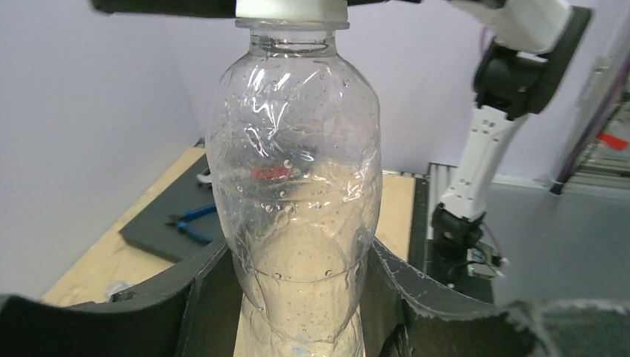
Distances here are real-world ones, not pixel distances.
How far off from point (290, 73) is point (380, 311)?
0.229 feet

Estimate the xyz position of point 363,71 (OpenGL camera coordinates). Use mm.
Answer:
(117, 259, -778)

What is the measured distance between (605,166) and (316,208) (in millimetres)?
1074

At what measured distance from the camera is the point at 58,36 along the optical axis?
615mm

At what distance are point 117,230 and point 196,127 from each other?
0.413m

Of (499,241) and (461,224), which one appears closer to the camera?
(461,224)

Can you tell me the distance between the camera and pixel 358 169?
0.316ft

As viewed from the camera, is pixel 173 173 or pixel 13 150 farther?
pixel 173 173

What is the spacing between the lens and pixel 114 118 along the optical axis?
757 mm

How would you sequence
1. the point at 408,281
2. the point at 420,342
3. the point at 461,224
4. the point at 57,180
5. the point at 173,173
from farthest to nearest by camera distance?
the point at 173,173 → the point at 57,180 → the point at 461,224 → the point at 408,281 → the point at 420,342

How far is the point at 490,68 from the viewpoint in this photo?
0.424 meters

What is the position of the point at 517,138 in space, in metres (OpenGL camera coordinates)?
(0.490, 0.097, -0.769)

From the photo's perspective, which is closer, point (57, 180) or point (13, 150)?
point (13, 150)

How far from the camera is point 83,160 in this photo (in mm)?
700

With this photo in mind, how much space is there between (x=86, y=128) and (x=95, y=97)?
6.9 centimetres

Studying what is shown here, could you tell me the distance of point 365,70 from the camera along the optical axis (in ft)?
2.547

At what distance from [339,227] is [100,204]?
83.2cm

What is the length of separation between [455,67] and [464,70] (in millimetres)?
21

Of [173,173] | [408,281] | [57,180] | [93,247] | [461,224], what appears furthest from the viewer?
[173,173]

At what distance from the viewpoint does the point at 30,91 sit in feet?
1.917

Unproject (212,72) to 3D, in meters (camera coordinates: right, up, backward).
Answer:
(-0.289, 0.300, -0.911)

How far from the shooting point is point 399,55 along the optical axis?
731 millimetres

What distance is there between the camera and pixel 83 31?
2.160 feet
